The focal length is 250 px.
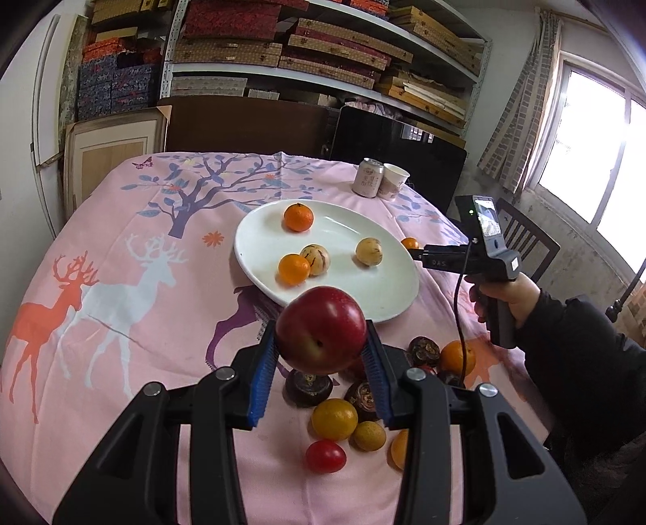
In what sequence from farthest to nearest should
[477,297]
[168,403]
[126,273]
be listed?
[477,297]
[126,273]
[168,403]

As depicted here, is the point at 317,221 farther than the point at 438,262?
Yes

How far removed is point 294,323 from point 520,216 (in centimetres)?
108.2

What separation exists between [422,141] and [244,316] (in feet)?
4.854

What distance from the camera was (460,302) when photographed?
0.360 metres

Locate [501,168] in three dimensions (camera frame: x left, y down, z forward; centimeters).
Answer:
(-113.7, -61.0, 115.3)

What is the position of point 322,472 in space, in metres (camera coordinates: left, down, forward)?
(-0.002, 0.156, 0.140)

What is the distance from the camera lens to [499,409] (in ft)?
0.168

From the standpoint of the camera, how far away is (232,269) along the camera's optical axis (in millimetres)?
300

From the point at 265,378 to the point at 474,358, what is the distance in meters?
0.256

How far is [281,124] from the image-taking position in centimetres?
110.7

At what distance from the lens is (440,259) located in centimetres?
30.2

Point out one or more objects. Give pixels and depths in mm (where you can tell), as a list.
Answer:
- wooden chair (525, 238): 753 mm
- white plate (363, 299)
- red apple (321, 327): 97 mm

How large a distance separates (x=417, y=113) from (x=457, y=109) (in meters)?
0.345

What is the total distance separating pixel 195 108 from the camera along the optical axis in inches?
36.31

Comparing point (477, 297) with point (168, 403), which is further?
point (477, 297)

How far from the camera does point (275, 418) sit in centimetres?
17.8

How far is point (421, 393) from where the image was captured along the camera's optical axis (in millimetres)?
66
